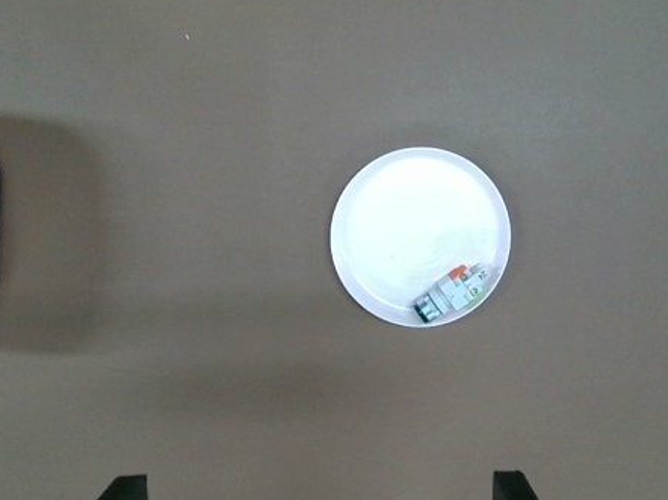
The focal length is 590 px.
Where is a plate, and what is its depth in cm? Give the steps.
Location: (422, 212)
Endpoints: (357, 174), (484, 301)
Span in the image = √((484 − 357)² + (301 − 174)²) = 180 px
True span ≈ 18.4 cm
Distance from the camera = focal length × true span ÷ span in the image = 590 × 18.4 ÷ 180 = 60.3 cm
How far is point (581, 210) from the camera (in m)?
0.611
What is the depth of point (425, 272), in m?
0.623
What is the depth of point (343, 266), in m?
0.616
